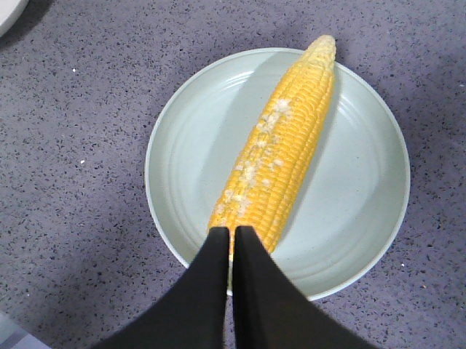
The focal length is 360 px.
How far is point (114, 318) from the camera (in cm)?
27.2
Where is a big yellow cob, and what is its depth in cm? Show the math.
Position in the image: (259, 194)
Endpoints: (250, 133), (311, 159)
Size in pixels = sqrt((311 - 250)^2 + (159 - 133)^2) = 66 px
Real size: about 4.7 cm
Depth = focal length * real size / size in pixels = 360 * 4.7 / 66 = 25.6 cm
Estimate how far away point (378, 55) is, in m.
0.32
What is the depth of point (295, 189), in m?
0.25
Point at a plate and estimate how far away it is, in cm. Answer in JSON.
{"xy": [345, 221], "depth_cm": 26.1}
